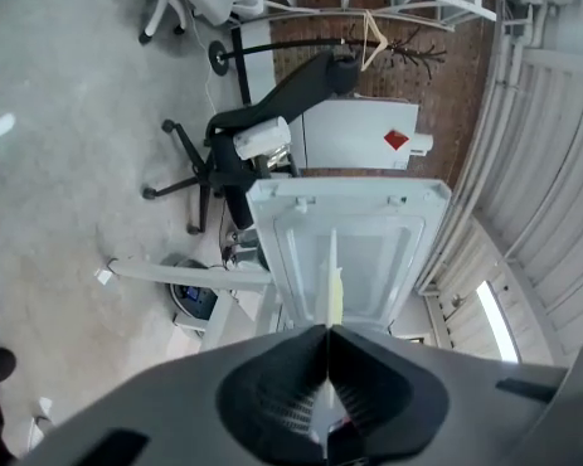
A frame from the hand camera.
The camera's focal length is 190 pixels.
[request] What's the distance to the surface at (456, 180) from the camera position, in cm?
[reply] The depth is 165.1 cm.
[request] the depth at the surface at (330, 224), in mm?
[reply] Maybe 217 mm.
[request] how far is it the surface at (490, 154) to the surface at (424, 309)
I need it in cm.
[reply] The distance is about 247.7 cm.
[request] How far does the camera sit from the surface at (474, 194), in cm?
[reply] Approximately 135.3 cm.
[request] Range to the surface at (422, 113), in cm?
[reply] It's 133.8 cm away.
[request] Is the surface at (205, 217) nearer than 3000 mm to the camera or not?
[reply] Yep
